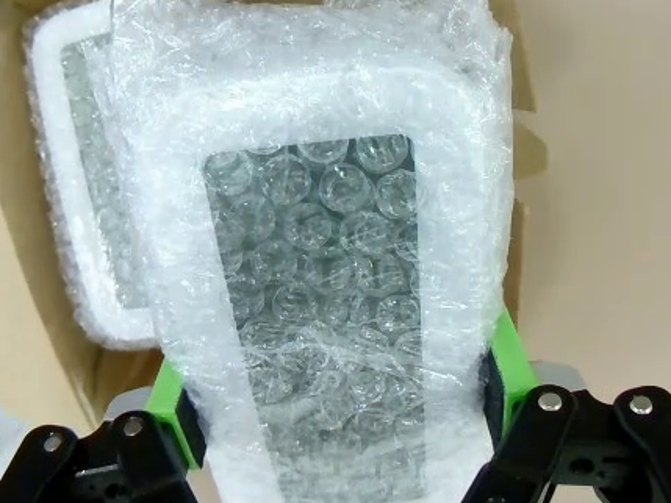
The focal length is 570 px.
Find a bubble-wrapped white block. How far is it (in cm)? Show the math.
Pixel: (296, 292)
Opposite edges: (136, 221), (508, 215)
Apparent size = √((508 - 136)² + (221 - 215)²) = 372 px
Real size ≈ 7.5 cm
Depth = focal length × real size / apparent size = 570 × 7.5 / 372 = 11.5 cm
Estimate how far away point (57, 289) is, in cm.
21.3
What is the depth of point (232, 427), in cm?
12.6
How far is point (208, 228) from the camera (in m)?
0.107
